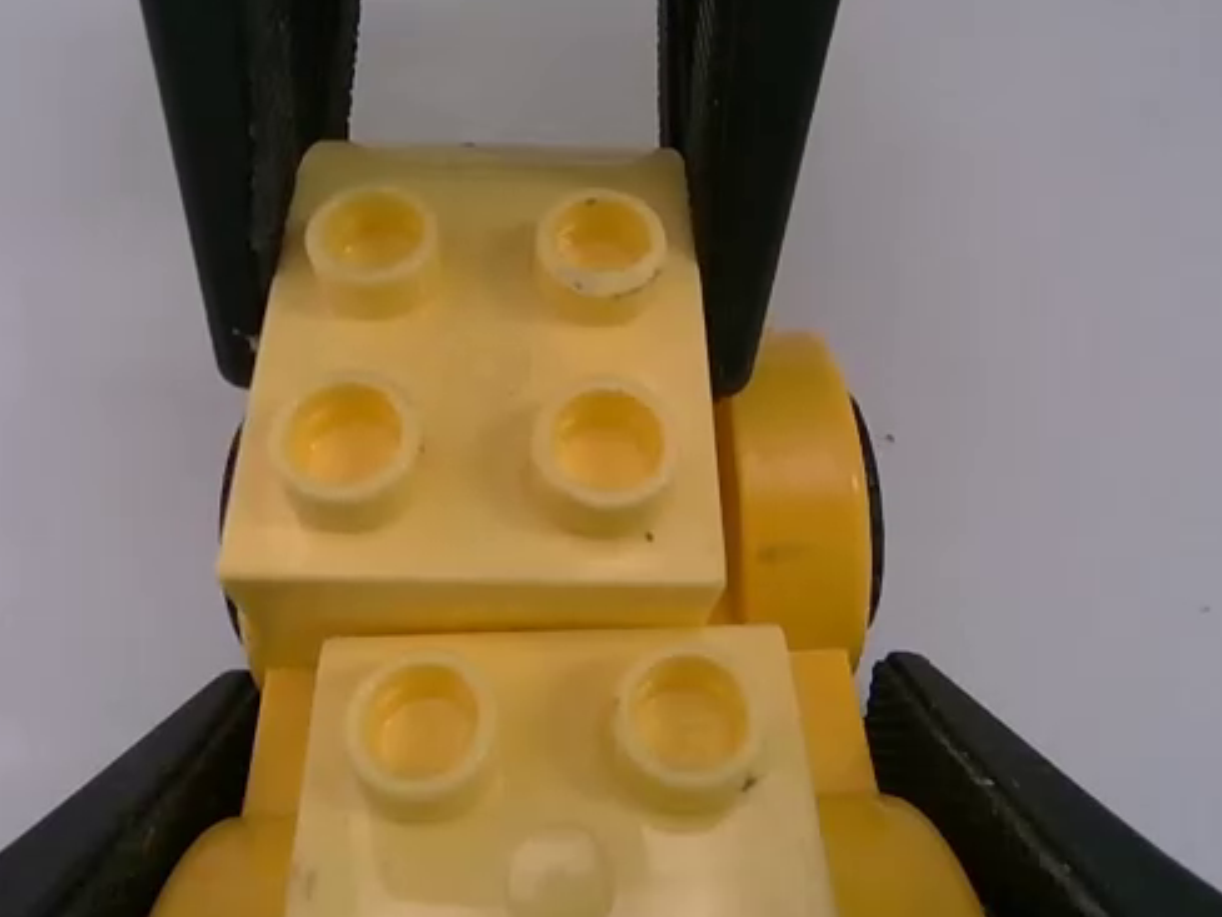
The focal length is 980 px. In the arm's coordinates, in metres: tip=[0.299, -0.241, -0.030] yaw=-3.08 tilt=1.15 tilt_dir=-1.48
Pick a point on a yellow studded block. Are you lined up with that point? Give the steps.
Yellow studded block: pixel (556, 808)
Where the gripper would land if it went straight down: (566, 720)
Offset right in the picture ≈ 0.002 m
Offset up in the picture ≈ -0.017 m
Picture right, in the arm's axes = (cos(yaw), sin(yaw)) = (cos(-3.08), sin(-3.08)) = (-0.998, -0.062)
Picture up, in the arm's axes = (-sin(yaw), cos(yaw)) = (0.062, -0.998)
Move = offset right × picture right + offset up × picture up = 0.002 × (-0.998, -0.062) + (-0.017) × (0.062, -0.998) = (-0.003, 0.017) m
Target = tip + move = (0.299, -0.241) + (-0.003, 0.017) = (0.296, -0.224) m
Length of the move = √((-0.003)² + 0.017²) = 0.017 m
Lined up (within 0.02 m)? 0.017 < 0.02, so yes
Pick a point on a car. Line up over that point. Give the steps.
Car: pixel (795, 505)
Where the gripper would land if it went straight down: (566, 720)
Offset right in the picture ≈ 0.022 m
Offset up in the picture ≈ 0.008 m
Picture right, in the arm's axes = (cos(yaw), sin(yaw)) = (cos(-3.08), sin(-3.08)) = (-0.998, -0.062)
Picture up, in the arm's axes = (-sin(yaw), cos(yaw)) = (0.062, -0.998)
Move = offset right × picture right + offset up × picture up = 0.022 × (-0.998, -0.062) + 0.008 × (0.062, -0.998) = (-0.021, -0.009) m
Target = tip + move = (0.299, -0.241) + (-0.021, -0.009) = (0.278, -0.250) m
Length of the move = √((-0.021)² + (-0.009)²) = 0.023 m
Lined up to begin with (within 0.02 m)? 0.023 ≥ 0.02, so no
